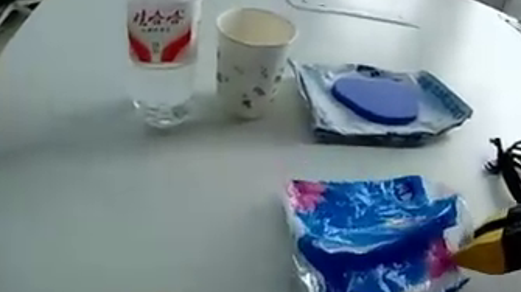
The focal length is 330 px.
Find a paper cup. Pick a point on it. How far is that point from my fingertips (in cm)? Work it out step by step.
Where the fingertips would meet: at (258, 287), depth ≈ 12.4 cm
Paper cup: at (255, 58), depth ≈ 23.5 cm
Forward = object depth - fingertip depth = 23.5 - 12.4 = 11.1 cm
Right of the fingertips ≈ -0.4 cm
Down from the fingertips ≈ -12.6 cm
Distance = √(forward² + right² + down²) = √(11.1² + (-0.4)² + (-12.6)²) = 16.8 cm
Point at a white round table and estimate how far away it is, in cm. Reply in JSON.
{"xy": [69, 194], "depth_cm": 20.3}
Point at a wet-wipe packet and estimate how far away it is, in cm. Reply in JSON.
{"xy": [378, 100], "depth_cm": 33.3}
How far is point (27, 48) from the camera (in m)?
0.323
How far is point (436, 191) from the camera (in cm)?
25.8
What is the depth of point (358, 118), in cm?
31.3
